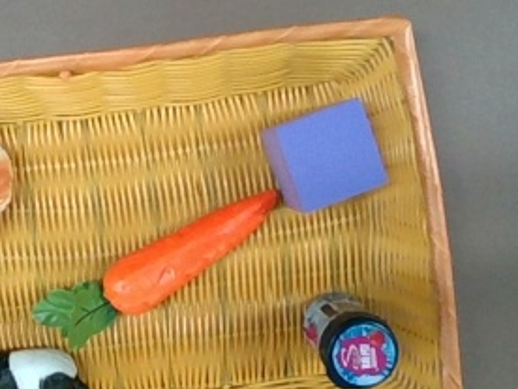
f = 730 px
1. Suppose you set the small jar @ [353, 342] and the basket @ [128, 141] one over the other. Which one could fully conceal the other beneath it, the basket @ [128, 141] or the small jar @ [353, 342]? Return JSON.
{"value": "the basket"}
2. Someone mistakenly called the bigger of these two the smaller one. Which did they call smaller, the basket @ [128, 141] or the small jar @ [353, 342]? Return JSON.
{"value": "the basket"}
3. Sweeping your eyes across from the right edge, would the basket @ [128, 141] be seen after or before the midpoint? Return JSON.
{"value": "after"}
